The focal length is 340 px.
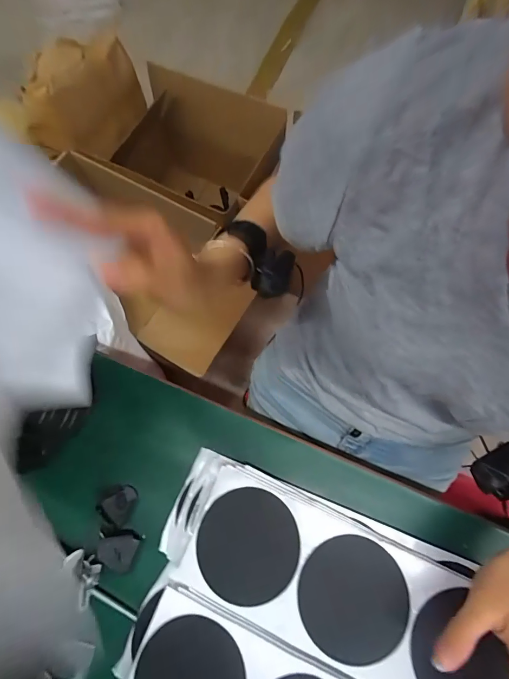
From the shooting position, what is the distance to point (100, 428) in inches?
15.21

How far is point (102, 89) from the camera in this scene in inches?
36.52

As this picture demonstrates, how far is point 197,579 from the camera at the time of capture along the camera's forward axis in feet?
1.034

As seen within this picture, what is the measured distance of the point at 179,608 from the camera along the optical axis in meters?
0.310

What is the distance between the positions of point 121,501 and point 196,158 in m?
1.063

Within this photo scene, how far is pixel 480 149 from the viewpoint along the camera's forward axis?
0.580 feet

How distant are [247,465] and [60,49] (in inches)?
50.08

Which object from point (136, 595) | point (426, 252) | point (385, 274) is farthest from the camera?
point (136, 595)

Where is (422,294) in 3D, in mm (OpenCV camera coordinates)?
(115, -31, 234)

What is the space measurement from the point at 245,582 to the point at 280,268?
0.298 m

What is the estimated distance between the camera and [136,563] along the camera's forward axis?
342 millimetres

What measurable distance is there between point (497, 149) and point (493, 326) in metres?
0.108

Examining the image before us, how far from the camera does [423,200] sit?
200mm

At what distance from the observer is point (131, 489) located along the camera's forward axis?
370 mm

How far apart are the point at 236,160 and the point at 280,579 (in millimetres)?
1135

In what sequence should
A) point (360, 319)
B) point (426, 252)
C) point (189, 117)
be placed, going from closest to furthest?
point (426, 252), point (360, 319), point (189, 117)

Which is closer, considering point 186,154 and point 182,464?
point 182,464

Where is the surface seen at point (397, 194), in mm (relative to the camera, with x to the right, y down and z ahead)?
(85, -87, 204)

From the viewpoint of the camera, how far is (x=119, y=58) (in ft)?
3.009

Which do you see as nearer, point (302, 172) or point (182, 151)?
point (302, 172)

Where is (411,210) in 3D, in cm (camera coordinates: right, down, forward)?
(9.4, -7.7, 20.5)

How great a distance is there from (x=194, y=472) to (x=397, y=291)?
0.276 m

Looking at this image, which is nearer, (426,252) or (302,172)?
(426,252)
